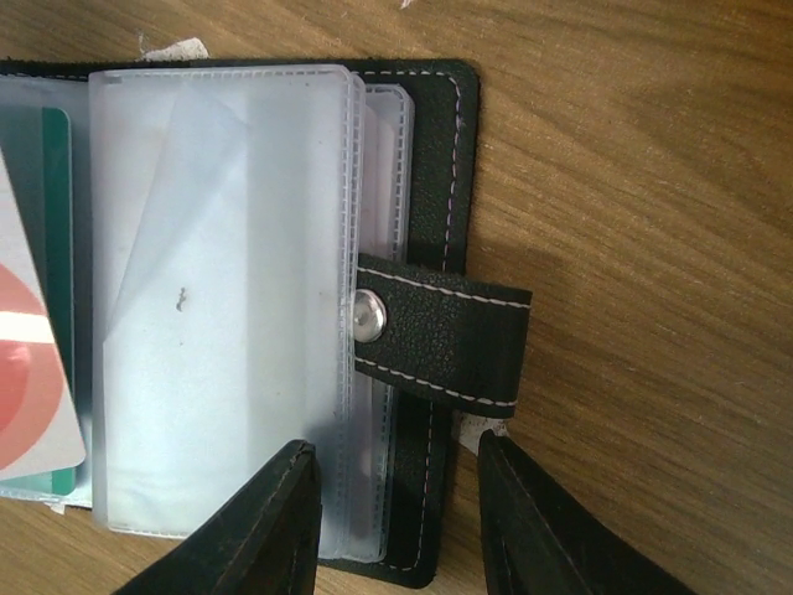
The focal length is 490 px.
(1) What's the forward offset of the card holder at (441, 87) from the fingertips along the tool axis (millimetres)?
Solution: 26 millimetres
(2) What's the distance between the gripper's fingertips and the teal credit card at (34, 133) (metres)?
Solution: 0.102 metres
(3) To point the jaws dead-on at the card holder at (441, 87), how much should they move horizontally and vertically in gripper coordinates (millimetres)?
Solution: right: 8 millimetres and up: 67 millimetres
